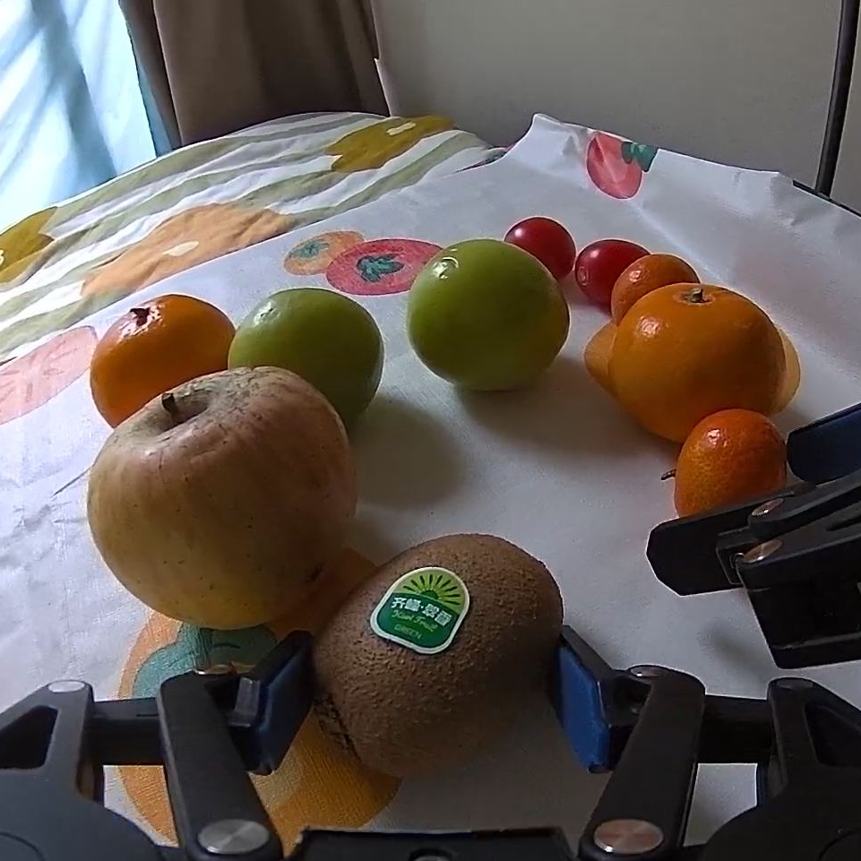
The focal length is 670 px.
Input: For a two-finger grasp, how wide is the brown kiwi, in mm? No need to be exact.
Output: 55 mm
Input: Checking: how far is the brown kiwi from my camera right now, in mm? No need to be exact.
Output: 120 mm
